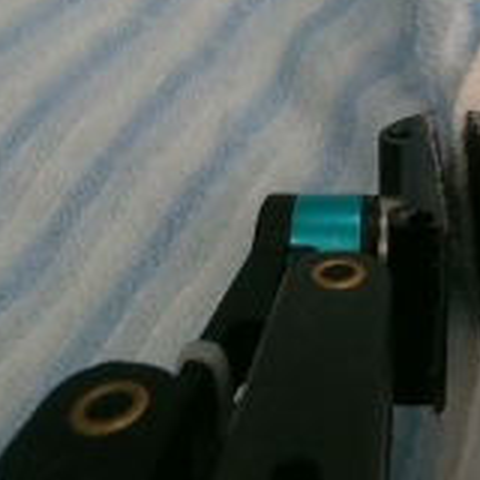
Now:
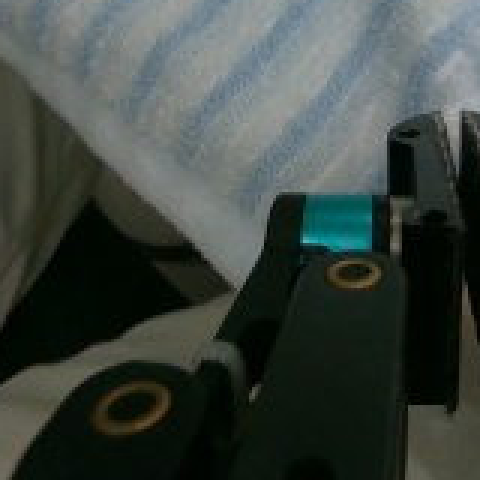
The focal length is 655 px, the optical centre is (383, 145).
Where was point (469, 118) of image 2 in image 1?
on the gripper
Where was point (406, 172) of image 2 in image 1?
on the gripper
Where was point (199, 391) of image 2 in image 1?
on the gripper
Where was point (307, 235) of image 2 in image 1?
on the gripper
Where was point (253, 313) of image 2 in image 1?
on the gripper
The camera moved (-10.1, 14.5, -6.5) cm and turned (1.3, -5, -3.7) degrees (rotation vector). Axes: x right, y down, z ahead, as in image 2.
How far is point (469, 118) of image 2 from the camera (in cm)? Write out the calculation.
Same point in image 1: it moves with the camera, so can't triangulate
Depth ≈ 9.4 cm
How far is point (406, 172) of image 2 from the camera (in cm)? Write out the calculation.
Same point in image 1: it moves with the camera, so can't triangulate
Depth ≈ 9.1 cm
